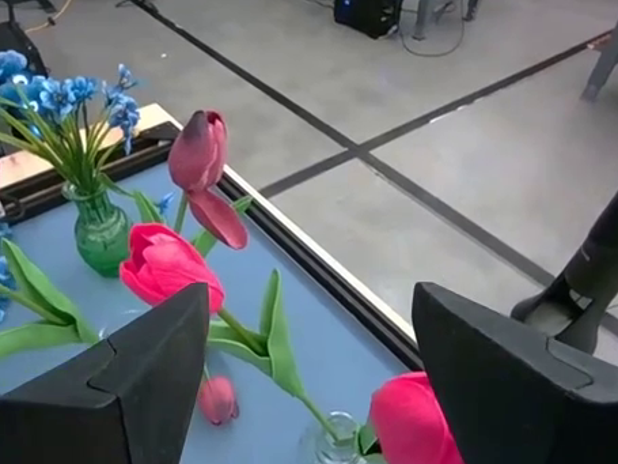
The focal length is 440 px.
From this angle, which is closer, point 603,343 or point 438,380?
point 438,380

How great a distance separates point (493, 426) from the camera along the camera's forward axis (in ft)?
0.255

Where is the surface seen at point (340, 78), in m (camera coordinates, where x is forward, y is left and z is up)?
(2.800, -0.193, 0.970)

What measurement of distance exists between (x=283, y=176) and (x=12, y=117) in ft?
5.679

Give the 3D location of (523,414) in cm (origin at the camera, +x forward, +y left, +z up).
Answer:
(7.0, -3.3, -2.8)

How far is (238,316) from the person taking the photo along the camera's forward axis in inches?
20.44

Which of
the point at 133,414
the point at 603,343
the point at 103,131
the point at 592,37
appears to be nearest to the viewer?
the point at 133,414

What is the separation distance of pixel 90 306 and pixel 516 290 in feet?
4.978

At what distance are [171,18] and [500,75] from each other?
2.527 m

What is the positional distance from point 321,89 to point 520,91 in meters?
1.184

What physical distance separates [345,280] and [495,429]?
0.466 metres

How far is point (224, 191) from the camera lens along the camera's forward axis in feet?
2.198

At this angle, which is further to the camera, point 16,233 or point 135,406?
point 16,233

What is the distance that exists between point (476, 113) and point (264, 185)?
4.315 feet

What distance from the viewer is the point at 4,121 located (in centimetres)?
35.4

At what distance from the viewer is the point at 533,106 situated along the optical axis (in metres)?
2.561

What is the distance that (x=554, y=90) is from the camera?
8.847 feet

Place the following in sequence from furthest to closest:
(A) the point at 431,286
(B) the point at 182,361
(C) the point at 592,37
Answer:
(C) the point at 592,37 > (A) the point at 431,286 > (B) the point at 182,361

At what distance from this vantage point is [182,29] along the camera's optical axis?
3.354m

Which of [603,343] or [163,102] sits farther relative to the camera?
[163,102]

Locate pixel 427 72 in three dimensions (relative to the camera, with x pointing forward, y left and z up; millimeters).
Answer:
(2866, -751, 1018)

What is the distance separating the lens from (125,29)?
11.016 feet

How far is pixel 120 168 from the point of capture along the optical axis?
0.690m
